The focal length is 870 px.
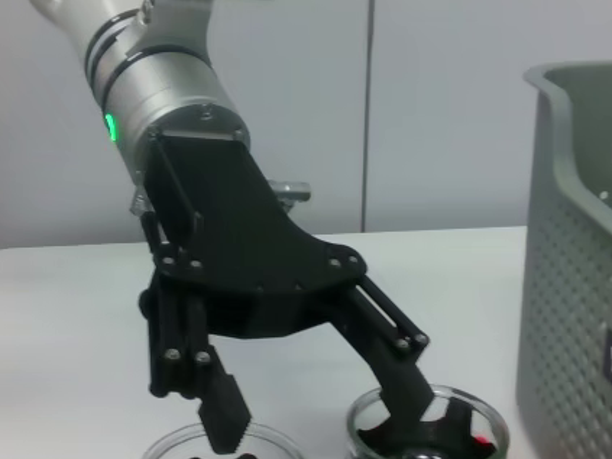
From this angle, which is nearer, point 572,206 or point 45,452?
point 572,206

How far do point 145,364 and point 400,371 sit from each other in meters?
0.231

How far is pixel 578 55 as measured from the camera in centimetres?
73.3

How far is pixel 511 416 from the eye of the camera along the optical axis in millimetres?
500

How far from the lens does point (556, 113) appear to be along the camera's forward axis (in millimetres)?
398

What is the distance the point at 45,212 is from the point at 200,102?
36.3 cm

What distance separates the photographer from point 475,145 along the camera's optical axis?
2.471ft

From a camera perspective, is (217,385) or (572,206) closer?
(217,385)

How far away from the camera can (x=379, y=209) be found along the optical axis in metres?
0.766

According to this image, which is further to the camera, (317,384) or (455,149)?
(455,149)

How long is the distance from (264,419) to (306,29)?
333 mm

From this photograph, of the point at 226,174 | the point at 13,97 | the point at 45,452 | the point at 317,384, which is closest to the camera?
the point at 226,174

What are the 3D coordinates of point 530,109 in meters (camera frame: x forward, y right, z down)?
(0.748, 0.188, -0.101)

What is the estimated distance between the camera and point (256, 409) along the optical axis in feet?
1.656

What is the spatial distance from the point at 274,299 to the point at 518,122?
18.07 inches

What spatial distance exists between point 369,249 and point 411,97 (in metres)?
0.131

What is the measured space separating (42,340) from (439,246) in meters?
0.325

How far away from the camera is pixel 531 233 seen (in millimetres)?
449

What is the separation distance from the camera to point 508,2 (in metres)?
0.708

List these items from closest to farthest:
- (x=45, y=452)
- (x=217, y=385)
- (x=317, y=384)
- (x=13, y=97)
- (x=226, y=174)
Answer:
(x=217, y=385), (x=226, y=174), (x=45, y=452), (x=317, y=384), (x=13, y=97)

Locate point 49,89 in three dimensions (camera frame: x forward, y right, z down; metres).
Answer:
(0.690, -0.203, -0.112)

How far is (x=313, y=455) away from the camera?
46.7 centimetres

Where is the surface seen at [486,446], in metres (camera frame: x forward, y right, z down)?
(0.428, 0.087, 0.104)
